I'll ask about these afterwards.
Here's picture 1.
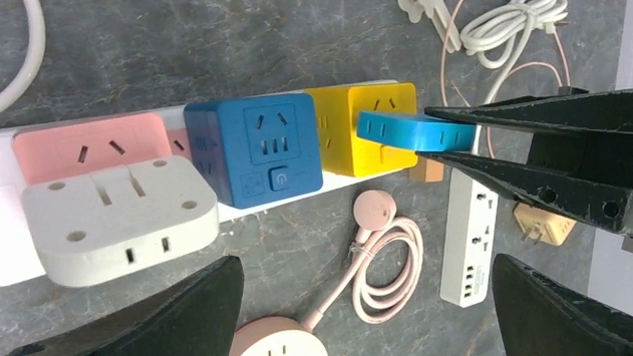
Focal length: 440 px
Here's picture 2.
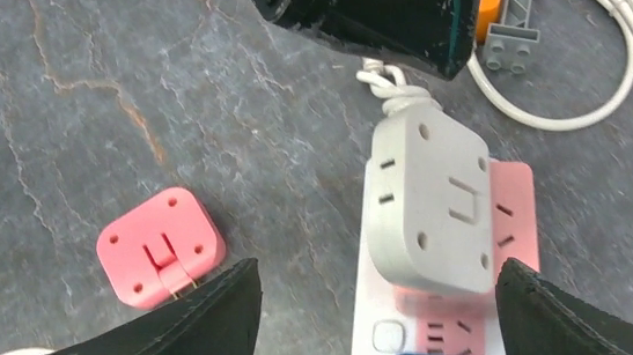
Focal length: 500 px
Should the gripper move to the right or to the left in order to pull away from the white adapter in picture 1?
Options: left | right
right
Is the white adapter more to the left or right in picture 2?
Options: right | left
right
